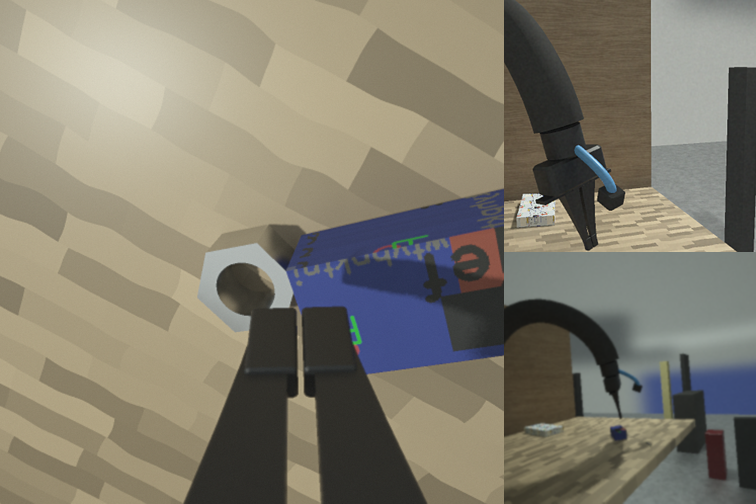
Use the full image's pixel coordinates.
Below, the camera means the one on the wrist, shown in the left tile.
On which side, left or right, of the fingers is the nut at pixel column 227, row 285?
Left

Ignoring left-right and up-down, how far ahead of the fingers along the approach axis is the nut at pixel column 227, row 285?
0.051 m

